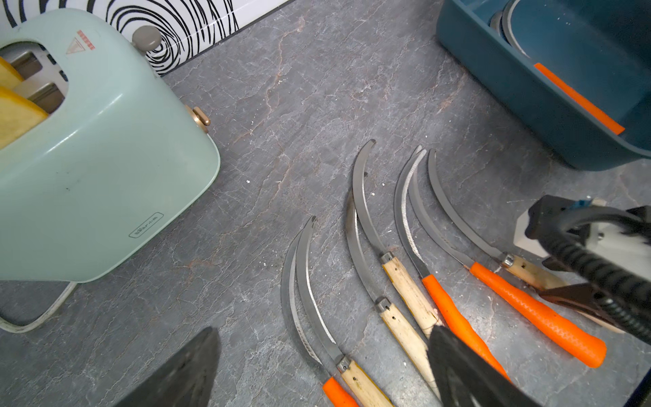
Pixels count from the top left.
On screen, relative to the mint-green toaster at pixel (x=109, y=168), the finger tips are lower.
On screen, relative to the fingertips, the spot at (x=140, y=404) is lower.
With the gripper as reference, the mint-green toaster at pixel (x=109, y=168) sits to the left.
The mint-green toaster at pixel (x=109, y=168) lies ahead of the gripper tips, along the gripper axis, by 4.9 inches.
